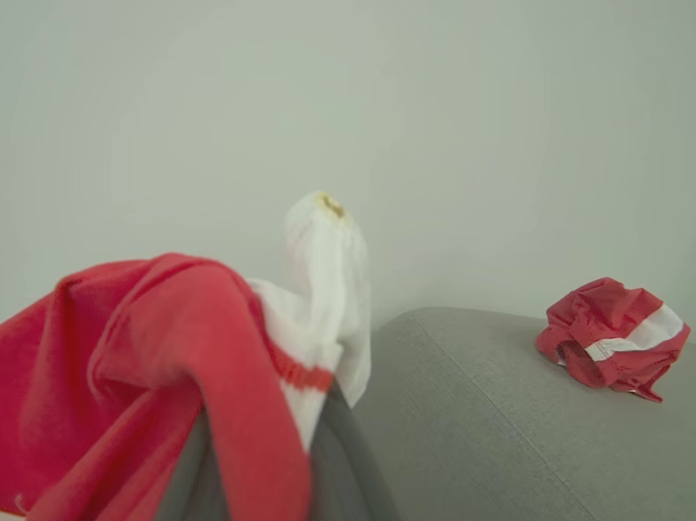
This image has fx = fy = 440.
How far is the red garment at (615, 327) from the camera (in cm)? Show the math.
Real size ≈ 12.5 cm
Endpoints: (591, 386), (632, 289)
Size in pixels = sqrt((632 - 591)^2 + (386 - 289)^2) = 105 px
Depth = focal length * real size / size in pixels = 440 * 12.5 / 105 = 52.4 cm
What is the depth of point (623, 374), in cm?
50.5
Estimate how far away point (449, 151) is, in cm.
60.1
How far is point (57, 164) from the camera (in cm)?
48.6
